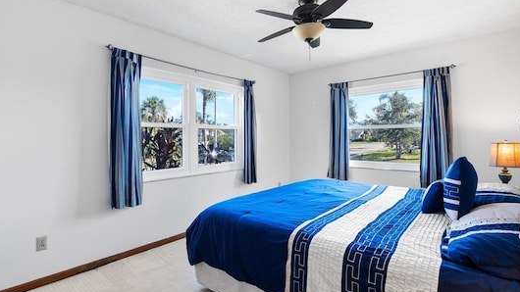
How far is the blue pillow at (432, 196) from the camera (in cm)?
209.2
